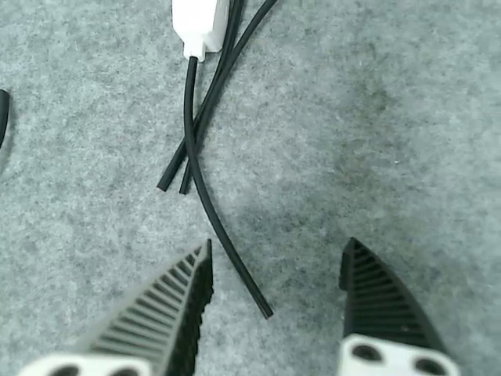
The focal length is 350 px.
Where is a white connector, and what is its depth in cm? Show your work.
Location: (199, 19)
Opposite edges: (175, 30), (225, 30)
Size in pixels = 225 - 175 = 50 px
Physical size ≈ 2.5 cm
Depth = focal length * physical size / size in pixels = 350 * 2.5 / 50 = 17.5 cm
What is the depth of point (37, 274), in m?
0.166
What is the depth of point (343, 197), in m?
0.162
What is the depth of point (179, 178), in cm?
17.1
